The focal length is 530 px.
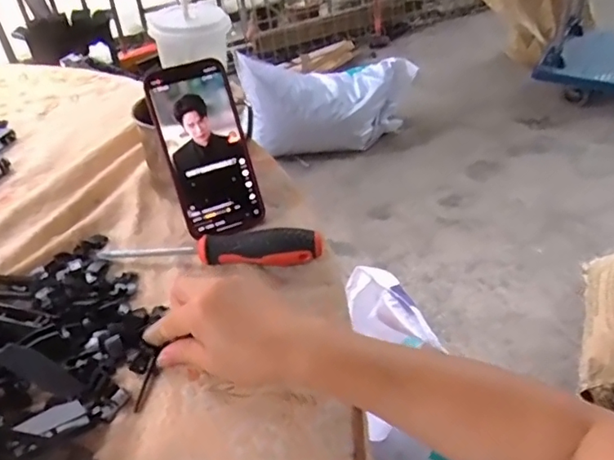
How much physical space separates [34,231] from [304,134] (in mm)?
1161

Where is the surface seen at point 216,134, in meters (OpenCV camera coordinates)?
(-0.083, -0.088, 0.486)

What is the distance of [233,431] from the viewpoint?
14.25 inches

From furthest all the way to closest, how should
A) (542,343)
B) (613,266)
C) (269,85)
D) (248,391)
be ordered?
(269,85), (542,343), (613,266), (248,391)

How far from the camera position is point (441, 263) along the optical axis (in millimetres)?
1369

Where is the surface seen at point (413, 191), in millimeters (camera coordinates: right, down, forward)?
(312, -114, 1585)

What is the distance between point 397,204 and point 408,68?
397 mm

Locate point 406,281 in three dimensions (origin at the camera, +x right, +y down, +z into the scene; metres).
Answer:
(0.250, 0.131, 1.364)

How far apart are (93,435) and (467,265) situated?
1.138m

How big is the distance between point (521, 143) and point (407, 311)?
1.012 metres

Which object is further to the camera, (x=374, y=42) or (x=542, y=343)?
(x=374, y=42)

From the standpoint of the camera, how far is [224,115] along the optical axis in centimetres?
48.5

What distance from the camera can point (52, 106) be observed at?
690 mm

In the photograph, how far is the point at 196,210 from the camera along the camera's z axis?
0.487 metres

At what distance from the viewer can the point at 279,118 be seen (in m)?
1.576

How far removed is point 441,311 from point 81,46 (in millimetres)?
1413

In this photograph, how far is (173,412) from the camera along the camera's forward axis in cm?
36.9

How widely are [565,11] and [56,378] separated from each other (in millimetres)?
1496

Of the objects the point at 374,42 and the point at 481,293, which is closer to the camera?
the point at 481,293

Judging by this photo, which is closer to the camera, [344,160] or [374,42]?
[344,160]

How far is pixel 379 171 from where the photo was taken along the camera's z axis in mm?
1627

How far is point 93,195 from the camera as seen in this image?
53.9 cm

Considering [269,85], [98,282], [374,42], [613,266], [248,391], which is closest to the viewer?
[248,391]
